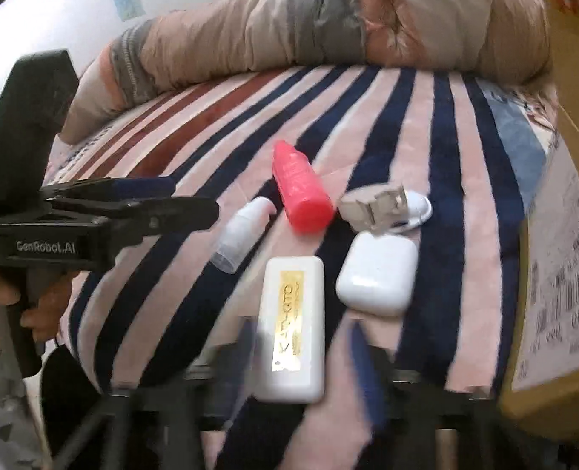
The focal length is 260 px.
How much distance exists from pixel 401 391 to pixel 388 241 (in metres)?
0.10

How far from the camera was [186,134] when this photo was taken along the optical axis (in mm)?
369

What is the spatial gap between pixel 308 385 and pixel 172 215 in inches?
4.04

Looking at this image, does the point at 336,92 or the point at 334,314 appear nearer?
the point at 334,314

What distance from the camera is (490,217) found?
16.1cm

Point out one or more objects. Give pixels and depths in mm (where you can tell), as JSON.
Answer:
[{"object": "pink spray bottle", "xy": [301, 190], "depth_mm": 178}, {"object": "white earbud case", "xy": [377, 277], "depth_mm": 134}, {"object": "cardboard box", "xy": [576, 224]}, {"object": "small clear-and-white bottle", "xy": [242, 235]}, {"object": "tape dispenser", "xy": [379, 210], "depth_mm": 152}, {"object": "gold label", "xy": [292, 329], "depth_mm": 123}]

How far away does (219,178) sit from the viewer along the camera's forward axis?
10.09 inches

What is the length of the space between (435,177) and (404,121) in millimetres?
115

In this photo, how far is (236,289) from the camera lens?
0.17 meters

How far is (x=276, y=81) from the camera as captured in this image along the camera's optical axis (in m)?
0.46

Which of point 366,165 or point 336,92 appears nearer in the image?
point 366,165

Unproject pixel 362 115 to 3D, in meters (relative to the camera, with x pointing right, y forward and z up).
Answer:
(0.089, 0.295, 0.151)

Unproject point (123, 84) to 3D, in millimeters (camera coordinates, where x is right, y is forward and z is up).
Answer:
(-501, 576, 470)

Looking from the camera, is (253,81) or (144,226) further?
(253,81)

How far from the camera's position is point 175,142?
0.36 metres

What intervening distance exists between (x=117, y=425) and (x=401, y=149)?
28.0 cm

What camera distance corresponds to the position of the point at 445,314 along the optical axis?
0.13 m

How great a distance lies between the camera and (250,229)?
17.5cm
